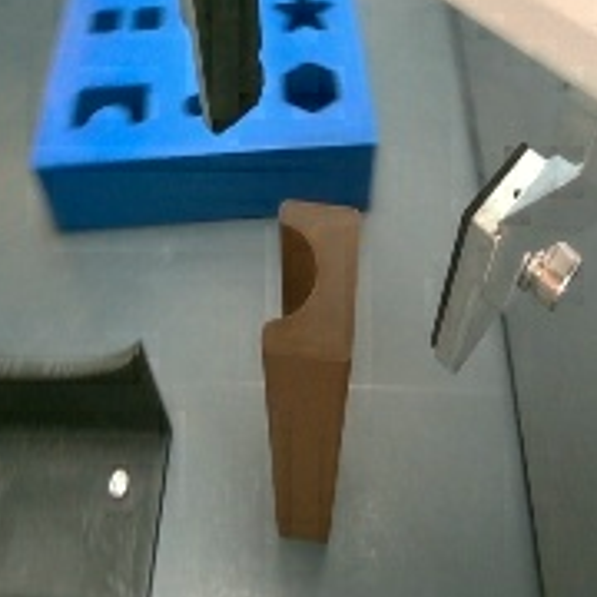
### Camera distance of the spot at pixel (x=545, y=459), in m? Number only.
0.283

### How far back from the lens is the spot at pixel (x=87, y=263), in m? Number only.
0.364

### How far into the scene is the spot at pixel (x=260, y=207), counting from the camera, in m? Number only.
0.375

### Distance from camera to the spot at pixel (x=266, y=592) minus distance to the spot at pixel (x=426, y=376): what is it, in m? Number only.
-0.055

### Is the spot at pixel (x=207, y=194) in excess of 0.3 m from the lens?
yep

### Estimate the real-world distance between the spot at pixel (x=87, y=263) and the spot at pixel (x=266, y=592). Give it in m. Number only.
0.209

